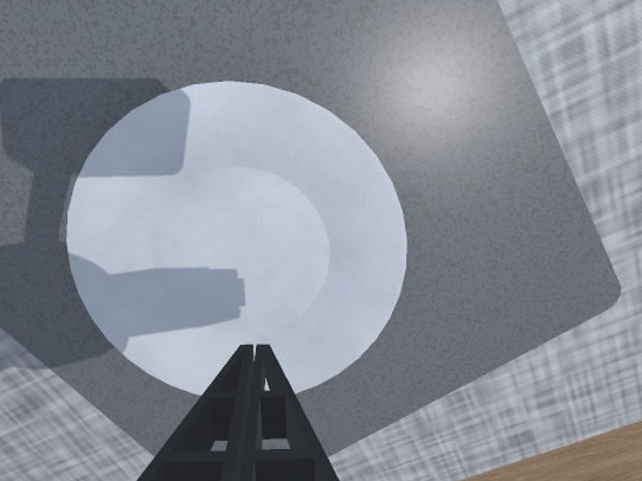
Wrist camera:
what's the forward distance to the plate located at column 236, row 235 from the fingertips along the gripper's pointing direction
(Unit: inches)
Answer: approx. 3.5 inches
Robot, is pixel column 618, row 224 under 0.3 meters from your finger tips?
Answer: yes
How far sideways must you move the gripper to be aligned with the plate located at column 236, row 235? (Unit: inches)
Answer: 0.6 inches to the left
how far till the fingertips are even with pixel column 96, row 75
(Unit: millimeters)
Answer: approx. 92 millimeters
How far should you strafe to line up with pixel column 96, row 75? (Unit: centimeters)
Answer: 7.5 centimeters to the left
